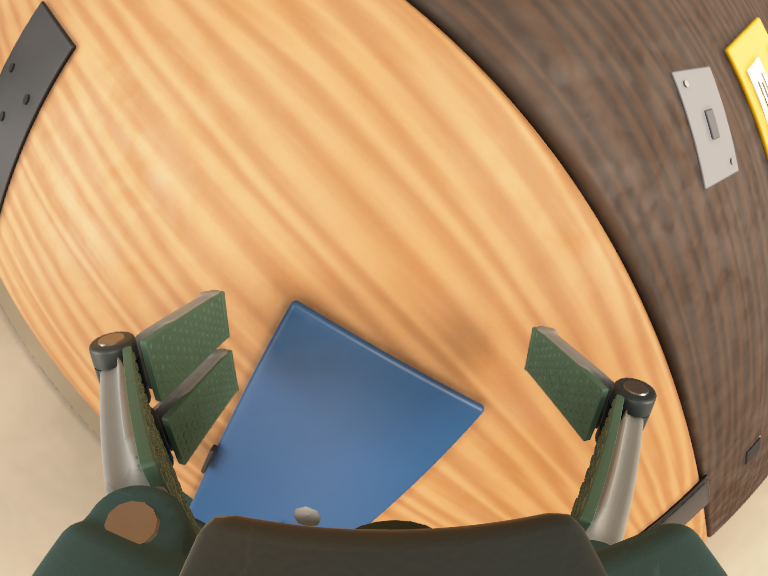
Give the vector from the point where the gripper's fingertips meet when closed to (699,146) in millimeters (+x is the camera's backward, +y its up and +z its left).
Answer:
(3, 147, -257)

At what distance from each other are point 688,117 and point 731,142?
7.3cm

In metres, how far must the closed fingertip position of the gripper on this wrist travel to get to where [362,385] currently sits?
0.048

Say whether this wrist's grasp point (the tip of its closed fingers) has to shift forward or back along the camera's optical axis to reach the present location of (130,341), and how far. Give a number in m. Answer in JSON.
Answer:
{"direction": "back", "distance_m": 0.077}

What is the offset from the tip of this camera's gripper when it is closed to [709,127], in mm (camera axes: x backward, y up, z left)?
(10, 166, -274)

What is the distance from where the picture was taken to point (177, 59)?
15.7 centimetres

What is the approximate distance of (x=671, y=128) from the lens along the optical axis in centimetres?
17.0

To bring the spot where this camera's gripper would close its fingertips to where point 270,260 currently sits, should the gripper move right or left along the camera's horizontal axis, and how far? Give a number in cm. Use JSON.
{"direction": "left", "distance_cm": 6.6}

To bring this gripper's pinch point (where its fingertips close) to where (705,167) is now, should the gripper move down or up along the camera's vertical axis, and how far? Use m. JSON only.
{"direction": "up", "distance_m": 0.131}

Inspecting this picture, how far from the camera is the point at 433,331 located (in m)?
0.208

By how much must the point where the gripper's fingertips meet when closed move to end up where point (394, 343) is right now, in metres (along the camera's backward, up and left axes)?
(-0.037, -0.003, -0.009)

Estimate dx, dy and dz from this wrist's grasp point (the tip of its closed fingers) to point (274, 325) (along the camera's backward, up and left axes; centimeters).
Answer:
(-3.3, 0.8, 6.8)

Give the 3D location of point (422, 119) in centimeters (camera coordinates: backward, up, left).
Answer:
(-17.5, 9.6, -2.2)

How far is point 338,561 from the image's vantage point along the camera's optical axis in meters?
0.017

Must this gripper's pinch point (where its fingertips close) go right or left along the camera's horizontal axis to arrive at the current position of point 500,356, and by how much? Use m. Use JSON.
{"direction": "right", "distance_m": 0.080}

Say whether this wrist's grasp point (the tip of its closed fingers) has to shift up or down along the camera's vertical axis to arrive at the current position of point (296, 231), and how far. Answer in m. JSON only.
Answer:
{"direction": "up", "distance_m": 0.065}

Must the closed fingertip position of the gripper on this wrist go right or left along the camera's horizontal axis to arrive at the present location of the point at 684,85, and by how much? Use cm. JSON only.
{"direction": "right", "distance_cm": 24.1}

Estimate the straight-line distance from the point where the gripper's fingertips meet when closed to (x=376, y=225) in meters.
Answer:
0.070

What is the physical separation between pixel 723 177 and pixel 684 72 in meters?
0.097

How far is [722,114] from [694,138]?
6.3cm
